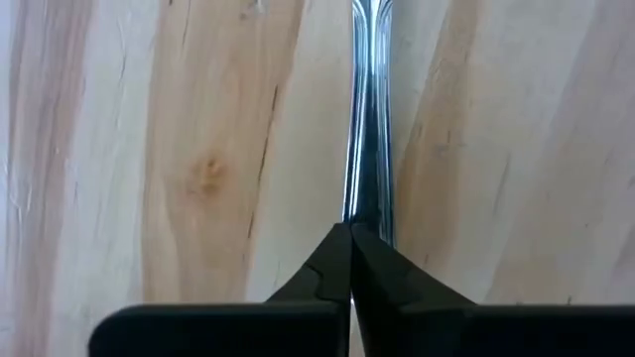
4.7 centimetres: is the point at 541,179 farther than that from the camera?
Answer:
yes
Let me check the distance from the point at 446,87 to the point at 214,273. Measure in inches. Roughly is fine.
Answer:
Close to 4 inches.
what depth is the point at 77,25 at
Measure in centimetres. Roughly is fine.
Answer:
The camera is 9 centimetres from the point at 77,25.
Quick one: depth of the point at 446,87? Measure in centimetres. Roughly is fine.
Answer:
Approximately 10 centimetres.
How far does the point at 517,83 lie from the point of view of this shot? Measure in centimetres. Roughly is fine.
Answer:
About 9 centimetres.
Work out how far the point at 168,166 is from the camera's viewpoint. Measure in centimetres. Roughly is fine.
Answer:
Roughly 10 centimetres.
